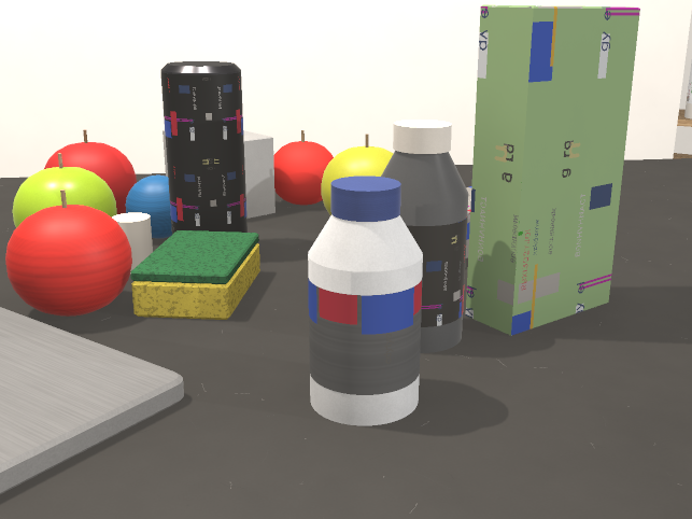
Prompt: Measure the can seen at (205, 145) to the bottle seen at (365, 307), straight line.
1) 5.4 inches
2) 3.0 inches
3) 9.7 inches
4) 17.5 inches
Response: 3

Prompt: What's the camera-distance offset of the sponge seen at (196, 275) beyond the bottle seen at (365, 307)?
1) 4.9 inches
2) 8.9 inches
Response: 1

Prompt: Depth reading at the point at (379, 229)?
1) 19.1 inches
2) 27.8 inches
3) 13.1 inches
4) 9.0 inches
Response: 3

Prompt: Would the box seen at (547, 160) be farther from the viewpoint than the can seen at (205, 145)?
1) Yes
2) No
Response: 2

